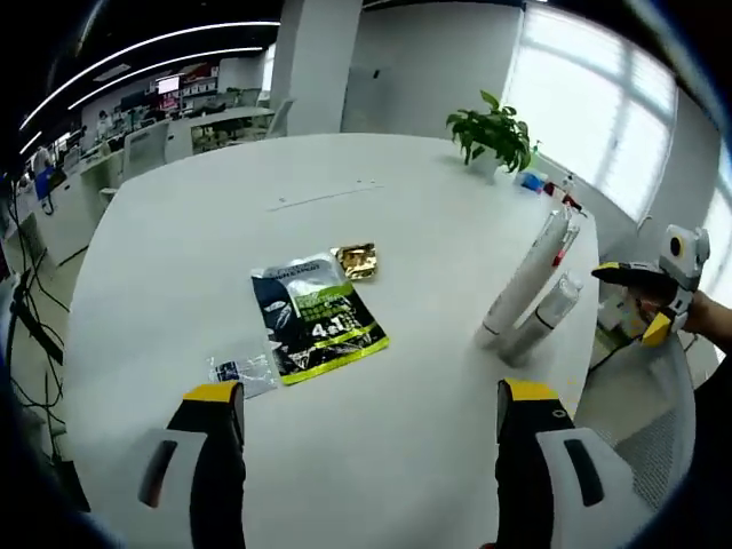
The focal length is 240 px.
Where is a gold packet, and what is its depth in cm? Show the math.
Pixel: (356, 260)
Opposite edges: (341, 265), (376, 259)
Size in pixels = sqrt((376 - 341)**2 + (265 - 259)**2) = 36 px
Physical size ~ 4.8 cm
Distance = focal length * physical size / size in pixels = 240 * 4.8 / 36 = 32.0 cm
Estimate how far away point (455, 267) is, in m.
0.370
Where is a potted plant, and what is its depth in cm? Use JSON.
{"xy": [494, 132], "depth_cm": 70.5}
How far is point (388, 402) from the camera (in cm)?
20.4
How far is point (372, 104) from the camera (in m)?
2.768
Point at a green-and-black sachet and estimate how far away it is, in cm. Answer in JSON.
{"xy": [315, 319], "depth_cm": 25.8}
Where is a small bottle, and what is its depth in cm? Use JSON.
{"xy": [544, 317], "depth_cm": 19.1}
